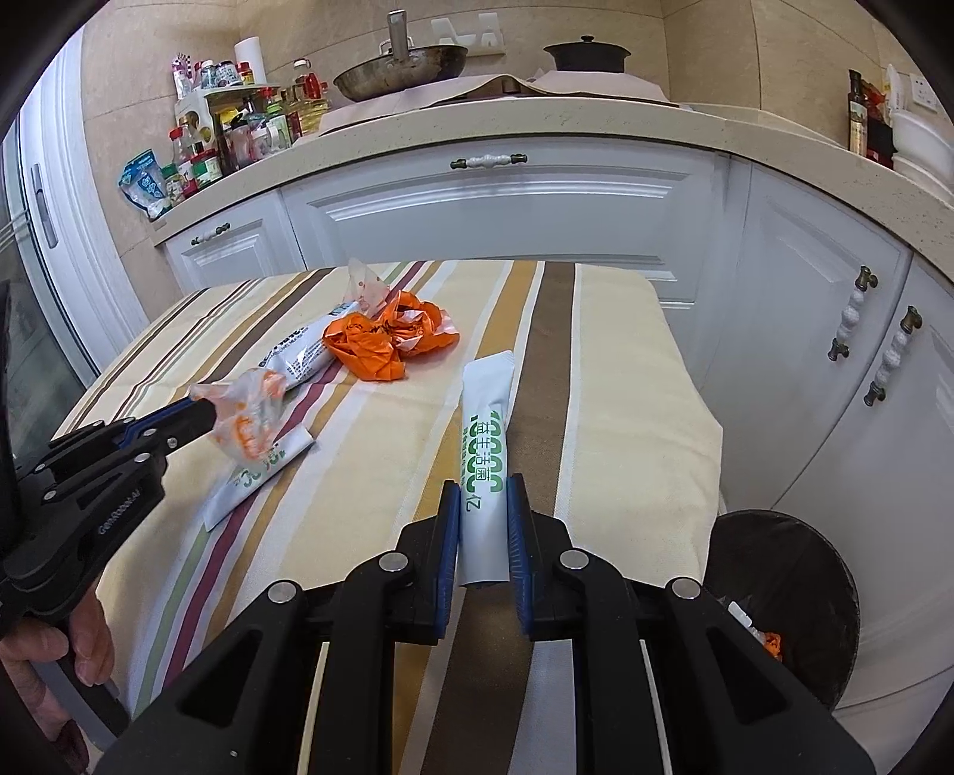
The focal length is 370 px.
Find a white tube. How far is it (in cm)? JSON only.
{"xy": [482, 561], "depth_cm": 10.6}
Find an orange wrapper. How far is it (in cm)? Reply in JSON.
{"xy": [412, 326], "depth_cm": 22.3}
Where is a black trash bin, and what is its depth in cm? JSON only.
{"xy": [770, 563], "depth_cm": 28.3}
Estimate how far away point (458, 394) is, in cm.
21.3
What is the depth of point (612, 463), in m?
0.166
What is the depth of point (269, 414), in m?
0.170
